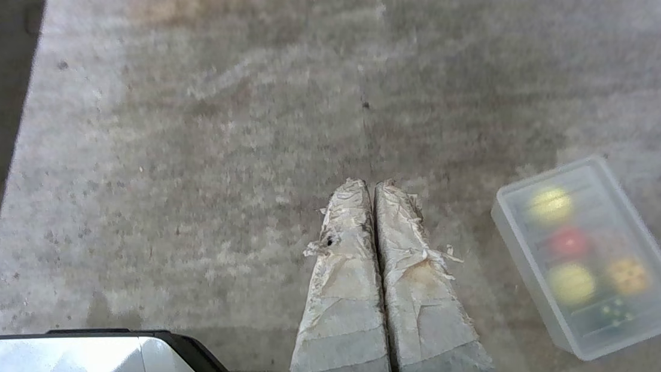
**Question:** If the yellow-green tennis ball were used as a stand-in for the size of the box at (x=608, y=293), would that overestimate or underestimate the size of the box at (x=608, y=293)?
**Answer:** underestimate

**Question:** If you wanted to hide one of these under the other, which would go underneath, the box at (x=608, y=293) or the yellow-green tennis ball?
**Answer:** the yellow-green tennis ball

